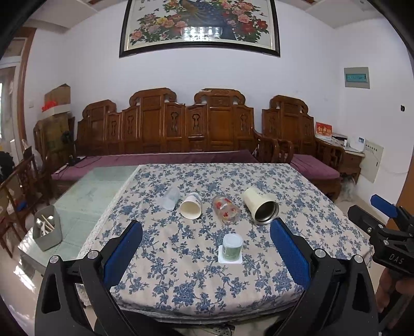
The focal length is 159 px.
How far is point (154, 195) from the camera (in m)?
0.644
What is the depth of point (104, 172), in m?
0.867
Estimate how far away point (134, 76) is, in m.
1.374
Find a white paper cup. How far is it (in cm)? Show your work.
Location: (191, 205)
Opposite edges: (179, 206), (201, 206)
Size in the image = 201 - 179 = 22 px
Physical size ≈ 7.1 cm
Distance = focal length * physical size / size in the image = 159 * 7.1 / 22 = 51.3 cm
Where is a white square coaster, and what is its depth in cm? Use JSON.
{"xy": [230, 262], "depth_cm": 36.3}
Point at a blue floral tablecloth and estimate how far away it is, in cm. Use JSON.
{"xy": [259, 178], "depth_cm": 79.9}
